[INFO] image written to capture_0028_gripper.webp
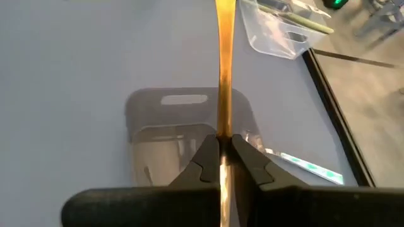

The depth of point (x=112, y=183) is 23 cm.
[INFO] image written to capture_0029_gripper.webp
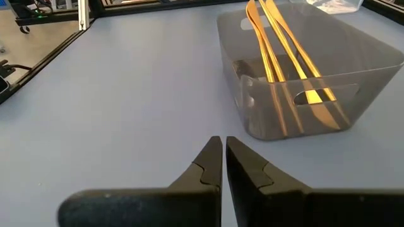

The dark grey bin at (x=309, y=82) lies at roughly 17 cm from the camera.
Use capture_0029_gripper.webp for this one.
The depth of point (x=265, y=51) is 28 cm.
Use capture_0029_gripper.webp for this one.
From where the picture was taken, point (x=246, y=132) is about 24 cm away.
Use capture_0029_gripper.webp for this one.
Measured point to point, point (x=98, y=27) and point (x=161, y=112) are 46 cm apart.
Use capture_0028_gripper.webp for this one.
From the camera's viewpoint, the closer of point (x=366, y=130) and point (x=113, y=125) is point (x=113, y=125).
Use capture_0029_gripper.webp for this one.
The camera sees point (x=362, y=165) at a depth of 19 cm.
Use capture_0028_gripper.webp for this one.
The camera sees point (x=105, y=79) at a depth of 28 cm.
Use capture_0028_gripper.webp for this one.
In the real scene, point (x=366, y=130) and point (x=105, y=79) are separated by 220 cm, point to point.
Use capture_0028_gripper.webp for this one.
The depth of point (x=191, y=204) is 4 cm.
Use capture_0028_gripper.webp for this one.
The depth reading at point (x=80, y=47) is 30 cm.
